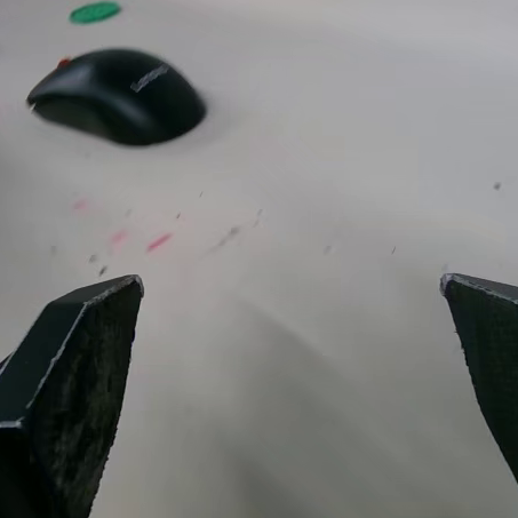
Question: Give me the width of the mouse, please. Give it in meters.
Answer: approximately 0.056 m

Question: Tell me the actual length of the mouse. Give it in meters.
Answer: approximately 0.096 m

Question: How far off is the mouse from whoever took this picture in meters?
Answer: approximately 0.255 m

